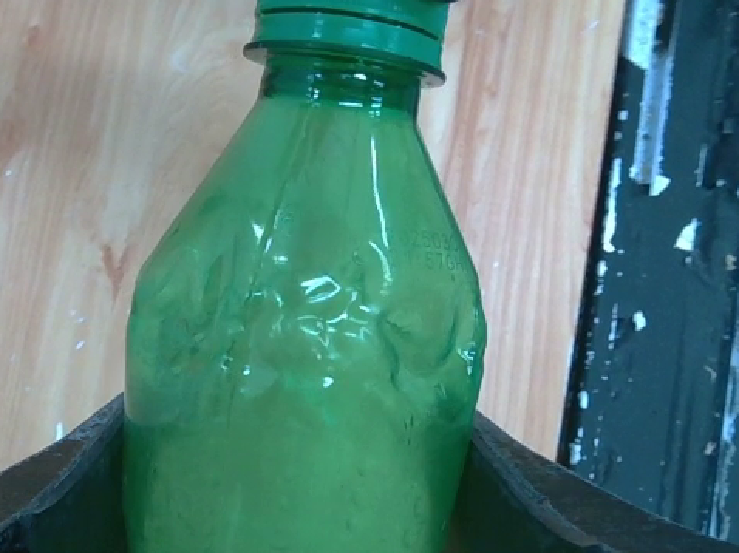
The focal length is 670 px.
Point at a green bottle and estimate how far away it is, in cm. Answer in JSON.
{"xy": [308, 331], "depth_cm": 9.3}
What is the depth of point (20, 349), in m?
0.286
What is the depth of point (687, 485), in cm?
28.6
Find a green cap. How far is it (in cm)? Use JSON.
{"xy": [334, 3], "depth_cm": 9.5}
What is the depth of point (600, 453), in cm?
28.8
